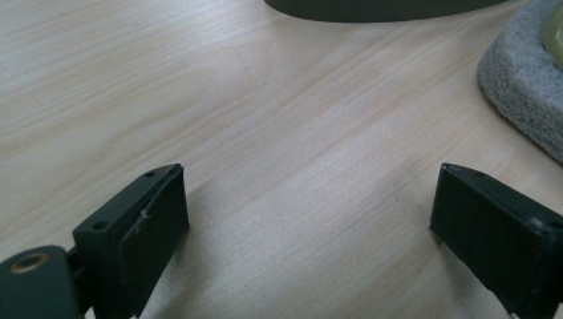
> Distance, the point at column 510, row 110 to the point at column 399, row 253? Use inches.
2.9 in
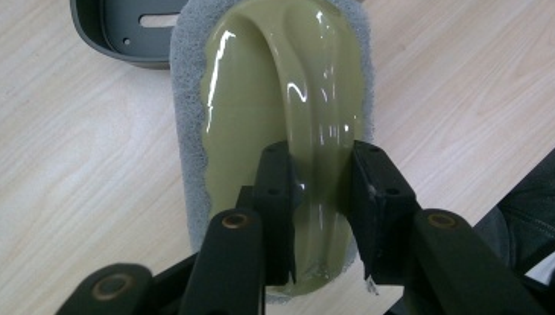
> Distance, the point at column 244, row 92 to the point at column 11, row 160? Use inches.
7.5 in
